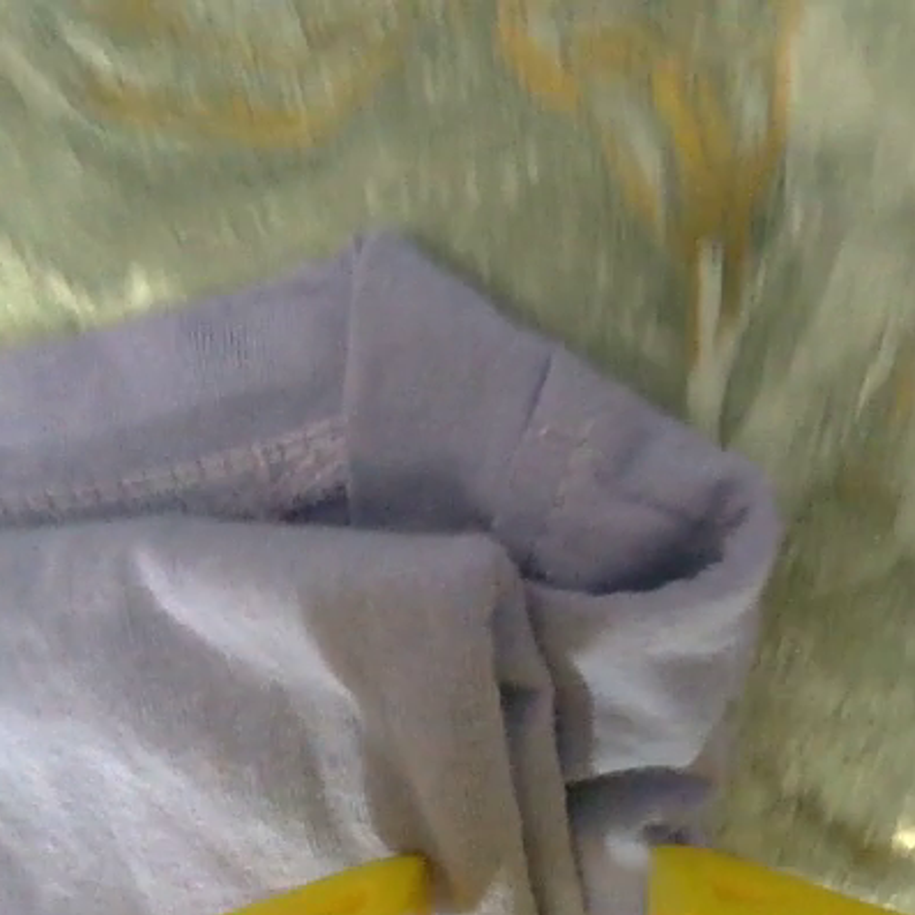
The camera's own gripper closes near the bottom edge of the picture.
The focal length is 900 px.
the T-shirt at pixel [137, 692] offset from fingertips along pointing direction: 0.9 centimeters
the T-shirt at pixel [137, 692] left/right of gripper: left
